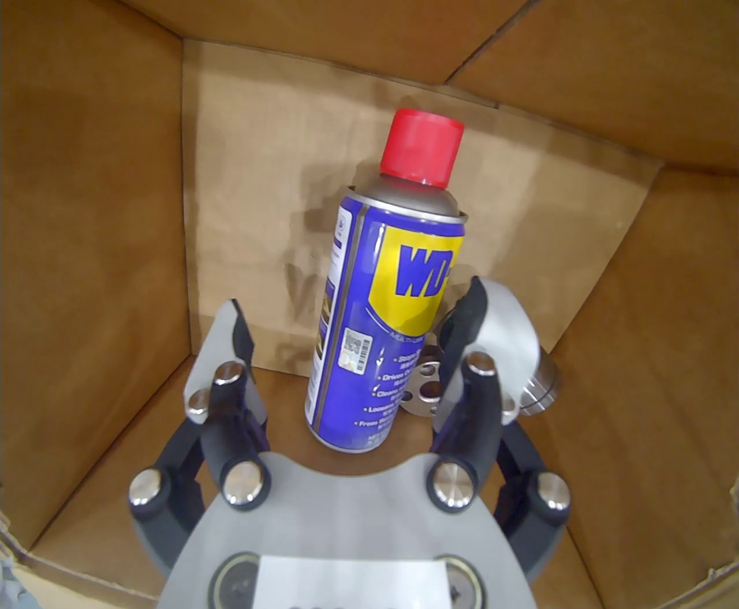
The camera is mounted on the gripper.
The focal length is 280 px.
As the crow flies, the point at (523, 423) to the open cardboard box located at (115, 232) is 30.9 centimeters.
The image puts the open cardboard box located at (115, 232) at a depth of 12.7 centimeters.
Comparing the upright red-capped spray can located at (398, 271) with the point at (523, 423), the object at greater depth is the point at (523, 423).
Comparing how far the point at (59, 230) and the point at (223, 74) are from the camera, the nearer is the point at (59, 230).
